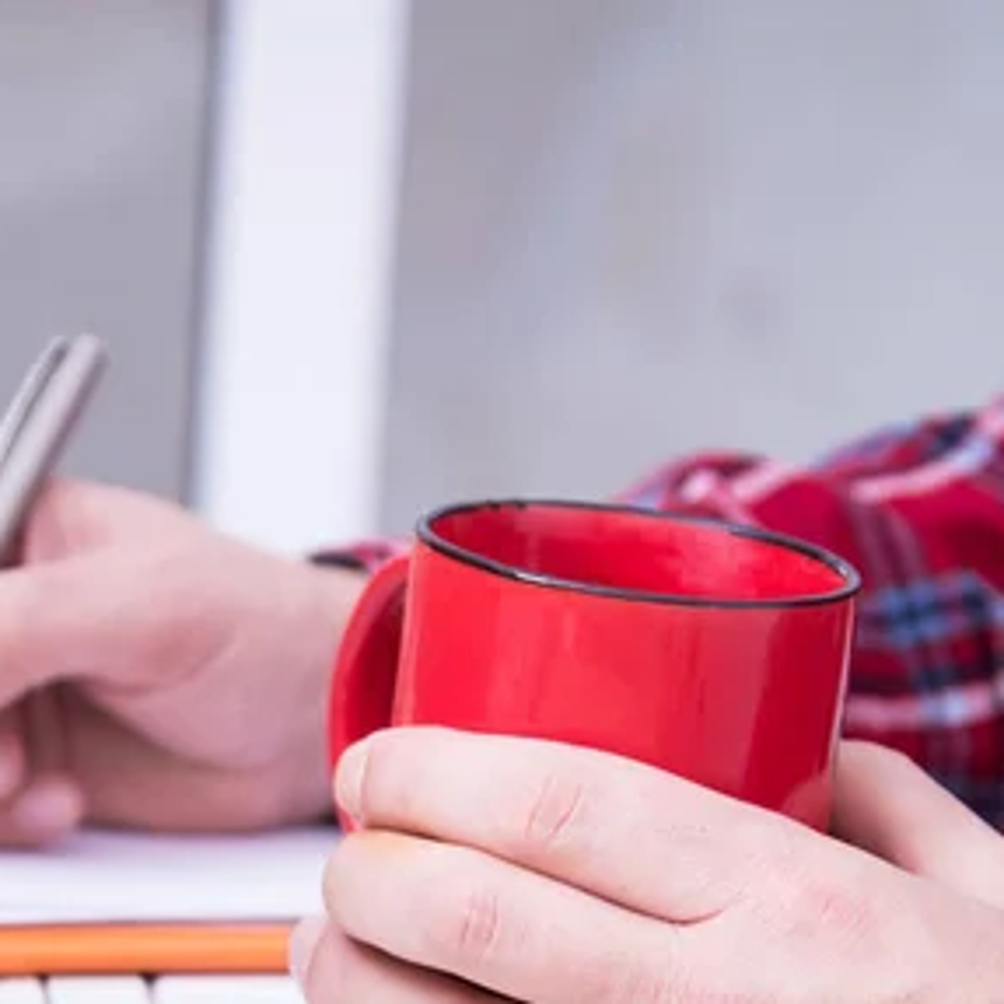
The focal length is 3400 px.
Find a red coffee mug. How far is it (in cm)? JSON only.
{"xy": [610, 641], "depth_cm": 57.2}
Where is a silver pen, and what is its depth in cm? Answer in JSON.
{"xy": [1, 498], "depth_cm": 82.1}
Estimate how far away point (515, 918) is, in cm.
57.4
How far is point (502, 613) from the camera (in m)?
0.579
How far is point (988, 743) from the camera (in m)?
0.912
